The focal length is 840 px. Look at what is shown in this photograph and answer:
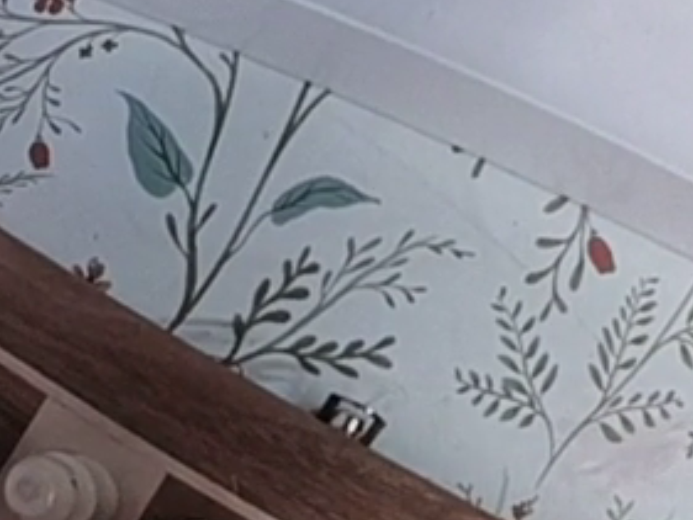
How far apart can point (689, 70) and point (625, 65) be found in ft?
0.074

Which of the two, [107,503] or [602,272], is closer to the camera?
[107,503]

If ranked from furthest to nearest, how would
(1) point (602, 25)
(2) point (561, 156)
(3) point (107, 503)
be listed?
(1) point (602, 25), (2) point (561, 156), (3) point (107, 503)

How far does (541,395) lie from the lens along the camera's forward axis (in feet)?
0.682

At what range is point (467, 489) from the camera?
199 mm

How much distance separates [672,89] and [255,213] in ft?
0.427

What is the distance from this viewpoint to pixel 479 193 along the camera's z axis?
0.728ft

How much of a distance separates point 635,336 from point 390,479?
0.274ft

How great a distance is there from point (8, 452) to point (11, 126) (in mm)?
92

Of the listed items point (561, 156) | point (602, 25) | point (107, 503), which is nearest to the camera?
point (107, 503)

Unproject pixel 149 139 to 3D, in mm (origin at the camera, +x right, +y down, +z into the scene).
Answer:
(-52, -32, 216)

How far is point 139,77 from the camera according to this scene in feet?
0.724

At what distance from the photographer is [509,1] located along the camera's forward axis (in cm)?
24.0

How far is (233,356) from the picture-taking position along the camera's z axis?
0.202 metres

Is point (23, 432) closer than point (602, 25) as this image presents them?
Yes

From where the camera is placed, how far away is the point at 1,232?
7.07 inches

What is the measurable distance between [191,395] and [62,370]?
0.093 ft

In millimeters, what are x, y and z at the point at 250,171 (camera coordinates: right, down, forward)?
(-25, -23, 217)

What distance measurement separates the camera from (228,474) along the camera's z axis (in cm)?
17.0

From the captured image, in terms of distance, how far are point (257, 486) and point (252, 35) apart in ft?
0.376

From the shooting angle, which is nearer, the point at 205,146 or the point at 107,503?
the point at 107,503

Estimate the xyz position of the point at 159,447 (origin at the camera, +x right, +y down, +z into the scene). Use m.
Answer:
(-0.039, 0.039, 0.170)

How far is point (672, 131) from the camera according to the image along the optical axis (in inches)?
9.19
